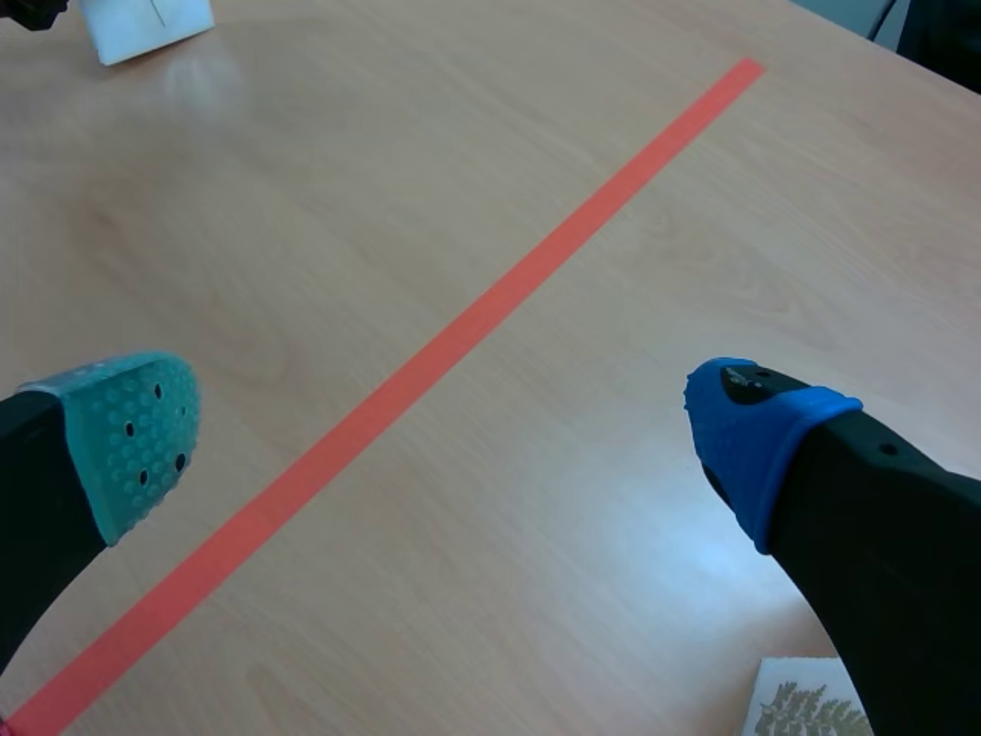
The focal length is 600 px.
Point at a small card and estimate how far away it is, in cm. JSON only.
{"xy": [127, 29], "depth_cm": 40.4}
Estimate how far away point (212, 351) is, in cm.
32.9
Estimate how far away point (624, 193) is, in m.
0.396
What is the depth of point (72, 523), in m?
0.085
